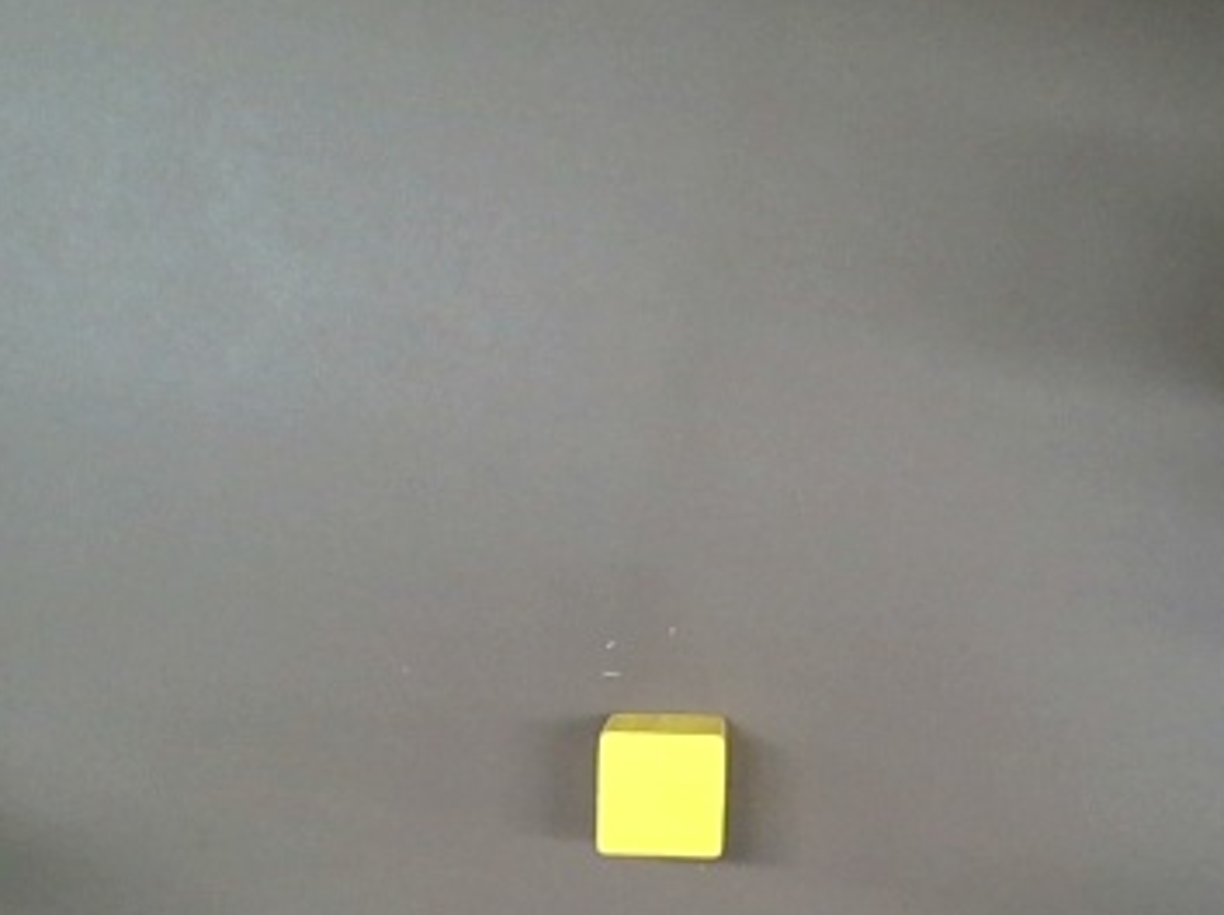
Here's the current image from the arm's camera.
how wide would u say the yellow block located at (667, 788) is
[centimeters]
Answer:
5.3
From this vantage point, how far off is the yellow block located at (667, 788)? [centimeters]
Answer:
52.6
